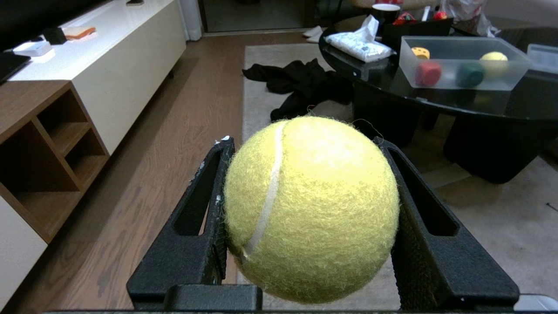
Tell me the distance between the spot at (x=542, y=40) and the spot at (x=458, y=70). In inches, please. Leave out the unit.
21.7
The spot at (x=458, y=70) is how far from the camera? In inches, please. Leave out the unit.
26.4
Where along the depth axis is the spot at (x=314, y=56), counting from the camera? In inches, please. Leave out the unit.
79.1
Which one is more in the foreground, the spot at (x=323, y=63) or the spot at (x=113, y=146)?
spot at (x=113, y=146)
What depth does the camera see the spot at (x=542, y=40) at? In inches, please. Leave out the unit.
36.8
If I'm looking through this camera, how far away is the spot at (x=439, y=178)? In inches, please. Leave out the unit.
40.9
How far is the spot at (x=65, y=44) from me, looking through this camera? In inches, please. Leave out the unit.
41.5
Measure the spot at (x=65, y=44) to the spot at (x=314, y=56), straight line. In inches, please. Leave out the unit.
56.9
